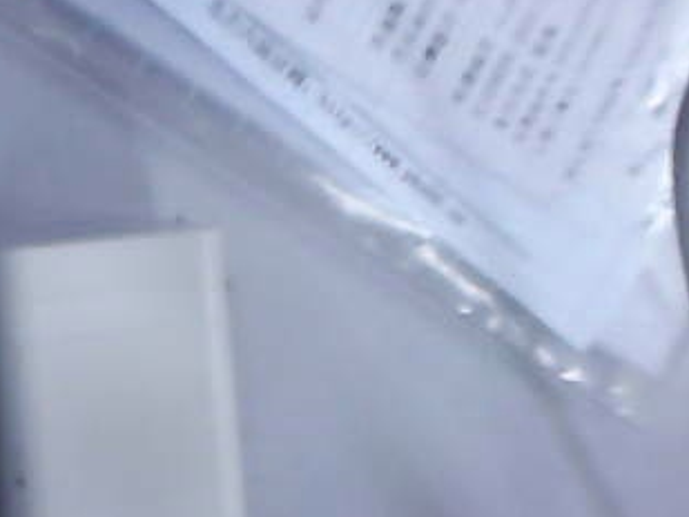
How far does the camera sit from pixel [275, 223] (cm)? 18.8 cm.
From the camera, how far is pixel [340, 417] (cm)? 19.6 cm.
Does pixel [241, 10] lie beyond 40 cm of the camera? No.
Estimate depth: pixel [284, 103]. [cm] 18.1 cm.
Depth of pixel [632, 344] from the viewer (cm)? 21.8 cm.
